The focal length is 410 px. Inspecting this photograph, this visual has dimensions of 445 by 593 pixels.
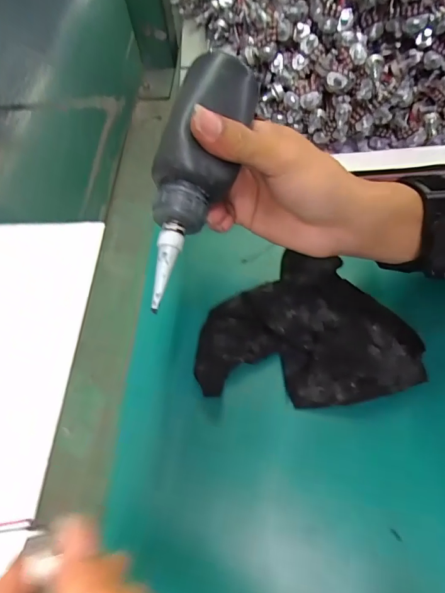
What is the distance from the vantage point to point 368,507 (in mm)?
388

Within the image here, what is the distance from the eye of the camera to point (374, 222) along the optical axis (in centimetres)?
25.5

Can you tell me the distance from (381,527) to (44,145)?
572mm

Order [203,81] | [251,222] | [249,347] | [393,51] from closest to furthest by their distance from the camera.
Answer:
[203,81]
[251,222]
[249,347]
[393,51]

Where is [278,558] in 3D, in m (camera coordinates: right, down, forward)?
(0.049, 0.231, 0.371)

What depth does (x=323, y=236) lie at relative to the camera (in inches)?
10.23

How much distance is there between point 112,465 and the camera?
30.4cm

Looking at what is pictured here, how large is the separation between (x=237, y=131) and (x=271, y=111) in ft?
0.654

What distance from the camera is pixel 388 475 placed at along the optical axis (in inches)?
15.48

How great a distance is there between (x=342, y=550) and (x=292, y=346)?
0.207 meters

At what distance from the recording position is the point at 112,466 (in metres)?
0.304

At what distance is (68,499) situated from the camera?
293 millimetres

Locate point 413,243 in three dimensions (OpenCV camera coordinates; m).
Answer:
(0.126, -0.036, 0.272)

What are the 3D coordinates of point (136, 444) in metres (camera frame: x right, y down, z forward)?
(-0.066, 0.113, 0.316)

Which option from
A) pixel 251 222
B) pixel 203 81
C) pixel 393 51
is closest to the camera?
pixel 203 81

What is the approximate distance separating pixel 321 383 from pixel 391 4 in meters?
0.310

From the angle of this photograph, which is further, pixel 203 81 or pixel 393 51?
pixel 393 51

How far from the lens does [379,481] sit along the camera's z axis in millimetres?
393

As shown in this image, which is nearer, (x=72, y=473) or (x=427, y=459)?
(x=72, y=473)

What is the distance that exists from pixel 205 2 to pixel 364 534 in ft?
1.952

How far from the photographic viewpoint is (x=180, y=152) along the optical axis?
21.2 centimetres

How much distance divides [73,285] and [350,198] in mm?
272

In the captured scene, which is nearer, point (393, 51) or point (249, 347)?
point (249, 347)
